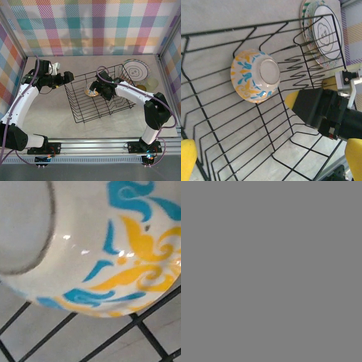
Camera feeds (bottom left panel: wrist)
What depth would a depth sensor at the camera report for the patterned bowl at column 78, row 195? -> 11.3 cm
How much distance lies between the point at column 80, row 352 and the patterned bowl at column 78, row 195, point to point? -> 14.7 cm
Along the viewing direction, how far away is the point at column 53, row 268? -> 12.3 cm
